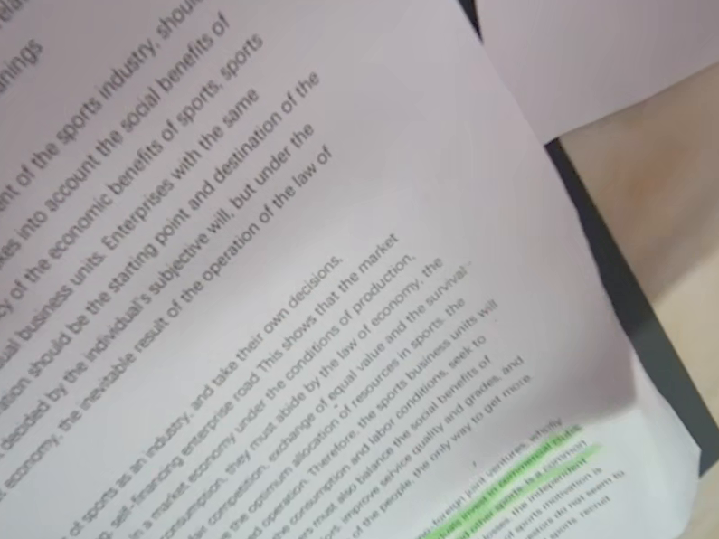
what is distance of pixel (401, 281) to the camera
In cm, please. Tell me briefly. Pixel (401, 281) sits 15.0 centimeters from the camera.
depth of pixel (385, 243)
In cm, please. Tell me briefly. The camera sees pixel (385, 243) at a depth of 14.5 centimeters.
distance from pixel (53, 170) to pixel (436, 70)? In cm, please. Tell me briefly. From pixel (53, 170) to pixel (436, 70) it is 8.1 centimeters.
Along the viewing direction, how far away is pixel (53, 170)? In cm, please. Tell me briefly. Along the camera's viewing axis, pixel (53, 170) is 11.7 centimeters out.
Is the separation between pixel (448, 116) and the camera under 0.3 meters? Yep
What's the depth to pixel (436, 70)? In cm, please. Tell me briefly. The distance from the camera to pixel (436, 70) is 13.5 centimeters.
